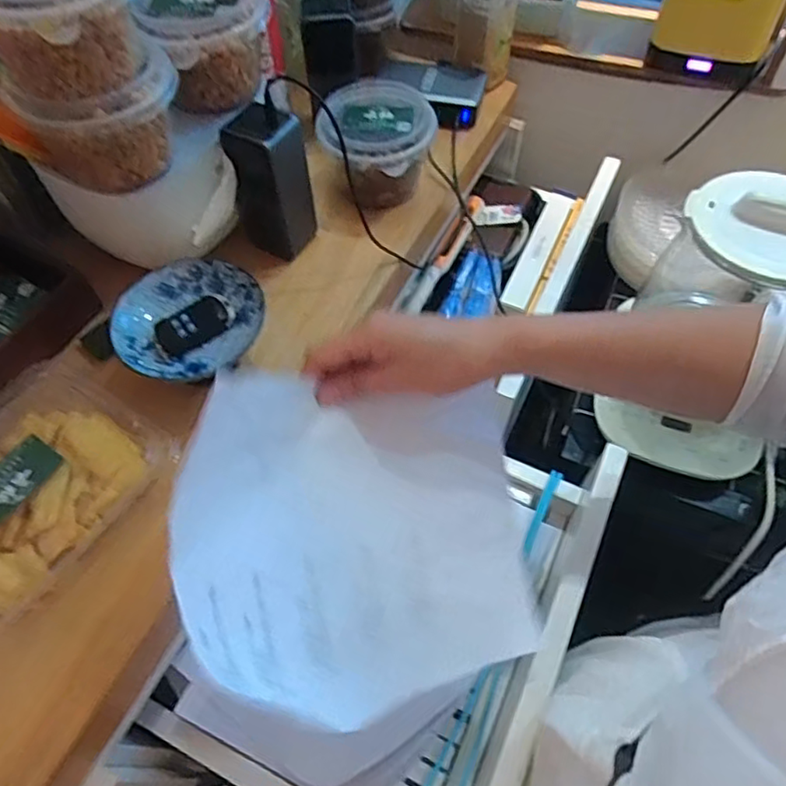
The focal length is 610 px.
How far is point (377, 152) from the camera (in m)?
0.576
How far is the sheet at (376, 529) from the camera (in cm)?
38.2
